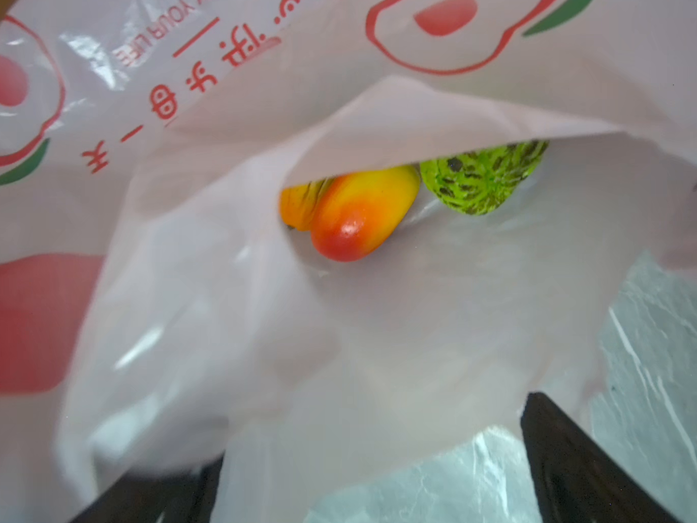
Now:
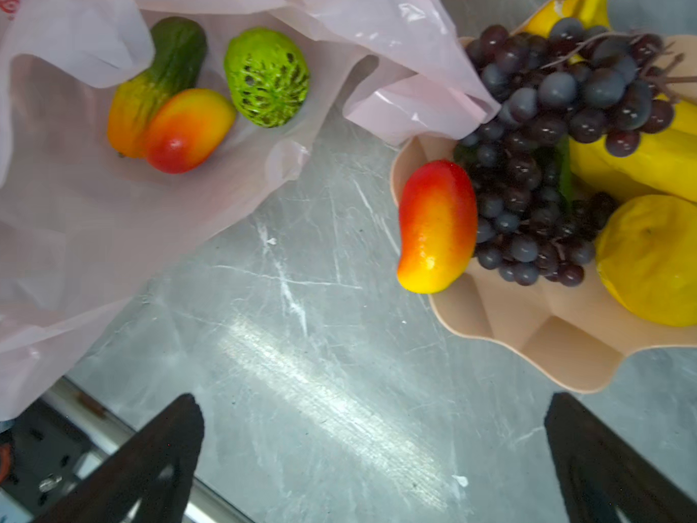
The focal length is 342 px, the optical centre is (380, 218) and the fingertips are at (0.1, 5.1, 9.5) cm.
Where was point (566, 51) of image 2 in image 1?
out of view
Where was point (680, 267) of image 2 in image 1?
out of view
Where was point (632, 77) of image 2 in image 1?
out of view
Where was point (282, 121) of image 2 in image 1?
[492, 208]
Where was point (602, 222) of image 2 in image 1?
out of view
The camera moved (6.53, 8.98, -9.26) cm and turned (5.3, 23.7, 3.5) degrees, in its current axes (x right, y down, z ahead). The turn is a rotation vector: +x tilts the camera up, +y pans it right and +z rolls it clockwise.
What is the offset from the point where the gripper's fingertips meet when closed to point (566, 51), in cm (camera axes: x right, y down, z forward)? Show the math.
Same point in image 1: out of view, so can't triangulate
Estimated depth: about 20.0 cm
Right of the camera: about 10.9 cm
Down from the camera: about -9.1 cm
From the fingertips = (right, down, depth) - fingertips = (10.9, -9.1, 20.0) - (0.1, 5.1, 9.5) = (10.8, -14.2, 10.5) cm
Is that point where the fingertips would close? no
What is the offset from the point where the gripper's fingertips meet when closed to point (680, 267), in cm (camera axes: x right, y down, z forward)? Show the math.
Same point in image 1: out of view, so can't triangulate
Estimated depth: about 19.7 cm
Right of the camera: about 17.4 cm
Down from the camera: about 2.6 cm
From the fingertips = (right, down, depth) - fingertips = (17.4, 2.6, 19.7) - (0.1, 5.1, 9.5) = (17.3, -2.5, 10.2) cm
Is that point where the fingertips would close? no
